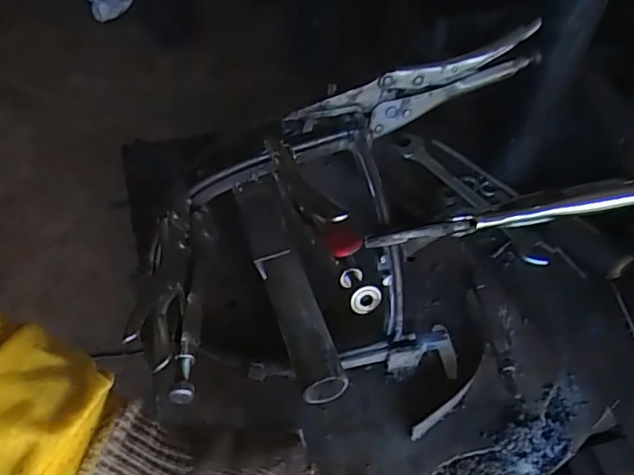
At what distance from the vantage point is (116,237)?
1535 mm

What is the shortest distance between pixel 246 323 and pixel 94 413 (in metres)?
0.187

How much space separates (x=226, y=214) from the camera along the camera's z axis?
41.7 cm

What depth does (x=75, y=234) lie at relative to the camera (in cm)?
154.5

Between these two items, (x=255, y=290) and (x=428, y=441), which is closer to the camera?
(x=428, y=441)

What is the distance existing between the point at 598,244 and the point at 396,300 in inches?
9.78

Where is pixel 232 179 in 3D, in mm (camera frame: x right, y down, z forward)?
(-62, -43, 404)

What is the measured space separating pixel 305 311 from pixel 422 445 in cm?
12.3

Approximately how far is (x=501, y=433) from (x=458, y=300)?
0.110 meters

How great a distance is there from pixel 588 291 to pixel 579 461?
22.16 inches

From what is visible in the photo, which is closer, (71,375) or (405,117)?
(71,375)

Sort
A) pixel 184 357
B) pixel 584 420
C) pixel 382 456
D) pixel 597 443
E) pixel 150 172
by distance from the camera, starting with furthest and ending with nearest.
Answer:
pixel 597 443 → pixel 150 172 → pixel 584 420 → pixel 382 456 → pixel 184 357

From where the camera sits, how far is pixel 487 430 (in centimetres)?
38.9

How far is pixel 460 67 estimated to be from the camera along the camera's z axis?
0.420m

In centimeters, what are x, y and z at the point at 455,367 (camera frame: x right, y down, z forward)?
(10.4, 9.7, 41.0)

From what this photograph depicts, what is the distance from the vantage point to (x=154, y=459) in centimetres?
25.4

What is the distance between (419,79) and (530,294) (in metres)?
0.219

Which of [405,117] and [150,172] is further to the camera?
[150,172]

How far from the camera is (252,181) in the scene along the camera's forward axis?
1.334 ft

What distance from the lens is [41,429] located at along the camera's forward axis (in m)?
0.238

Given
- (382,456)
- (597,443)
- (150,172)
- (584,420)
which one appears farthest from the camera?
(597,443)

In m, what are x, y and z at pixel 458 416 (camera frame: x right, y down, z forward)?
(0.102, 0.130, 0.397)

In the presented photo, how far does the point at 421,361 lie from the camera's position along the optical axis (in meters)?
0.417
